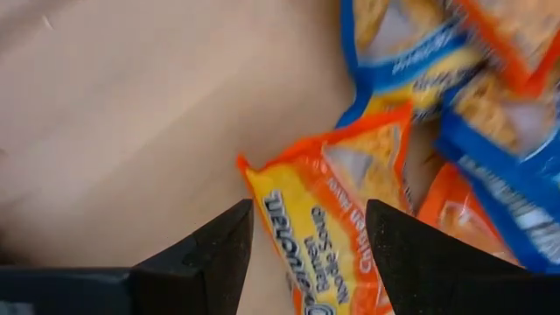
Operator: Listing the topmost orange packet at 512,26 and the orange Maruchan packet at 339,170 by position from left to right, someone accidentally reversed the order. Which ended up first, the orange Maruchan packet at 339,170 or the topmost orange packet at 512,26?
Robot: the topmost orange packet
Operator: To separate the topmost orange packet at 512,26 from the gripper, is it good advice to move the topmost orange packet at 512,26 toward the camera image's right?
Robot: yes
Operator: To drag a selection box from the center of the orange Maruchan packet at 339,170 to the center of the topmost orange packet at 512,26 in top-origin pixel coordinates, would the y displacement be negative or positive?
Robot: negative
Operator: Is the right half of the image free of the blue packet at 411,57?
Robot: no
